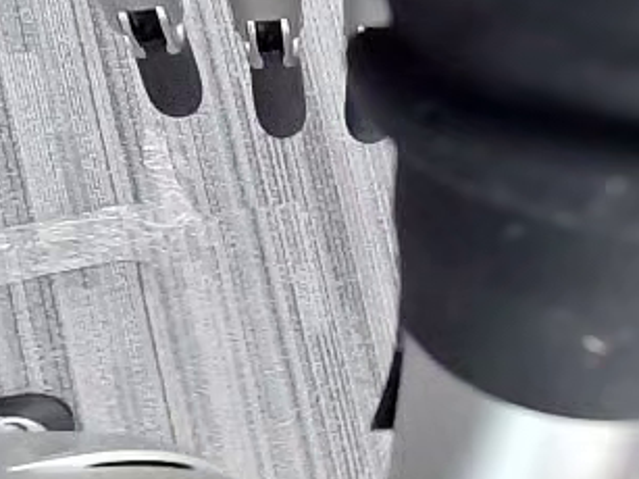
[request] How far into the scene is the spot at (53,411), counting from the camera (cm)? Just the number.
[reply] 53.1
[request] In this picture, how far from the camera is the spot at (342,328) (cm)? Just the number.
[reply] 63.2
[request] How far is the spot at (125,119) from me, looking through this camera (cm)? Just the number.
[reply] 58.4
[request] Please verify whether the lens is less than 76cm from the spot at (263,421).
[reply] Yes.
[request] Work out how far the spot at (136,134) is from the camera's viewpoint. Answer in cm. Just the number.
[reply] 58.5
